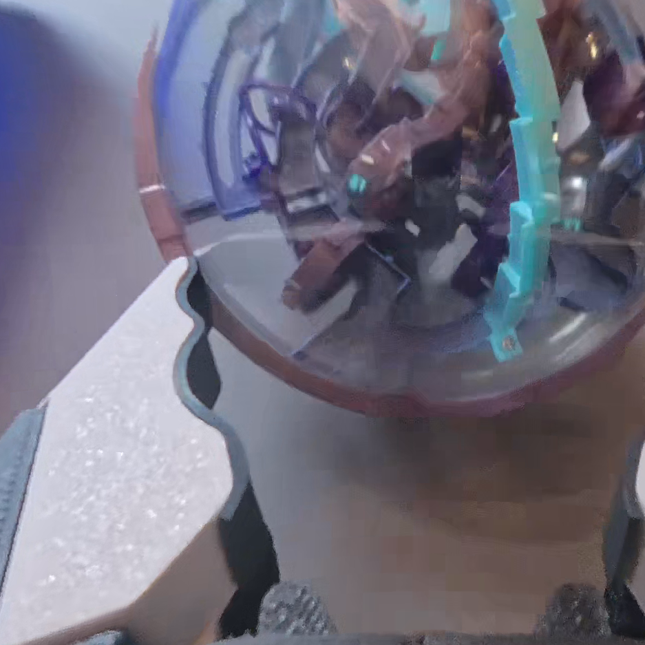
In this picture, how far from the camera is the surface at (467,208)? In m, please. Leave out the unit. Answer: 0.110
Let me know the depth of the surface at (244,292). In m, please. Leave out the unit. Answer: 0.128
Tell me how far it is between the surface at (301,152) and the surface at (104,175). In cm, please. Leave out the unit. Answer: 15.7
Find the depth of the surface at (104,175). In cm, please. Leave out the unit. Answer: 24.8
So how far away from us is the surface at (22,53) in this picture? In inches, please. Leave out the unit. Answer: 11.4
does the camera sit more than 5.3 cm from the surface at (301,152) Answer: yep
